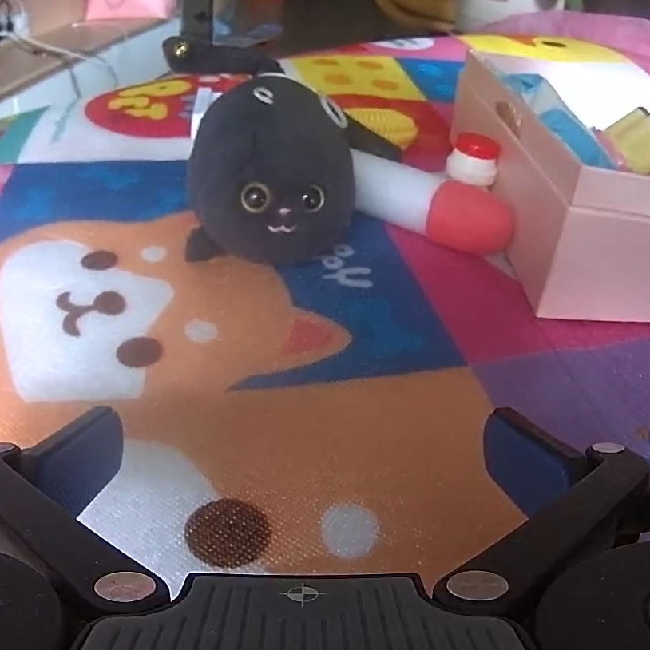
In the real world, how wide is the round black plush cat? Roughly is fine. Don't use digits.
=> seven centimetres
